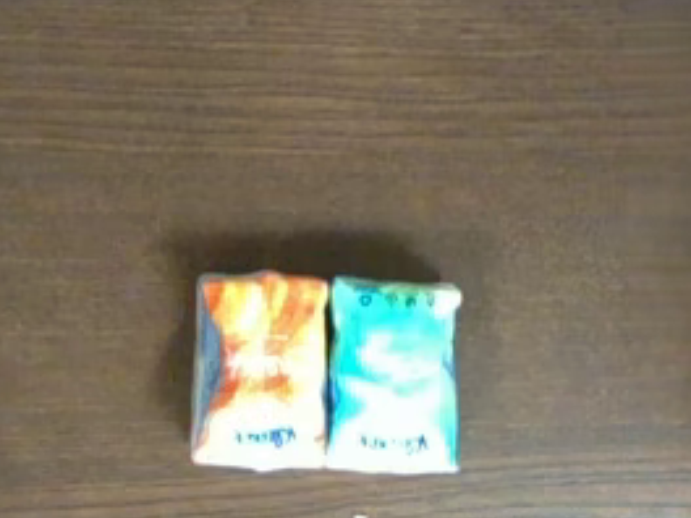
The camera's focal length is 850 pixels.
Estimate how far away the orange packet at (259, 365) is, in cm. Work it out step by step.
Actual span ≈ 7.7 cm
Endpoints: (258, 469), (261, 273)
Span in the image = sqrt((261 - 258)^2 + (469 - 273)^2) = 196 px
Depth = focal length * actual span / span in the image = 850 * 7.7 / 196 = 33.4 cm
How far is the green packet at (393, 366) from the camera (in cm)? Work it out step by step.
Actual span ≈ 7.3 cm
Endpoints: (392, 472), (395, 284)
Span in the image = sqrt((395 - 392)^2 + (472 - 284)^2) = 188 px
Depth = focal length * actual span / span in the image = 850 * 7.3 / 188 = 33.0 cm
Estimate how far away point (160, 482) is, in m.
0.36
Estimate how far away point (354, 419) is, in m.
0.33
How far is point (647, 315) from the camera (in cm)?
36.2
